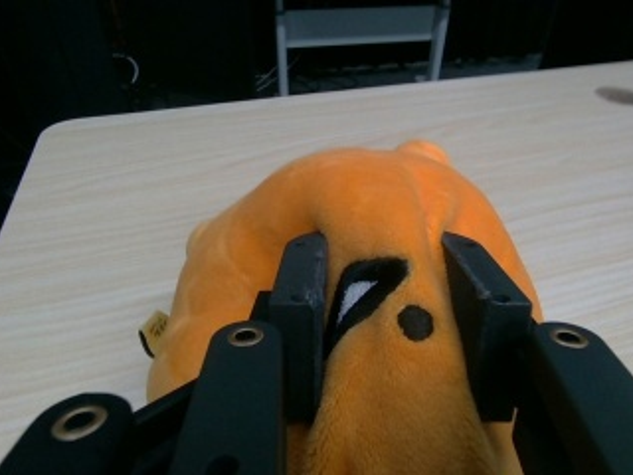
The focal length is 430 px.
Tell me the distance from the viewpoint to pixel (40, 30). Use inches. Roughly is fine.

45 in

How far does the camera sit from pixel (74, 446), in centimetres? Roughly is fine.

5 cm

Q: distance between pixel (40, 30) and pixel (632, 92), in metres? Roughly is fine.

1.33 m

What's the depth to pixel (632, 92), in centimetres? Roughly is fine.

44 cm

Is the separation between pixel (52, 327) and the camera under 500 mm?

Yep

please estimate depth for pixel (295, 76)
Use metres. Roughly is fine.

2.17 m

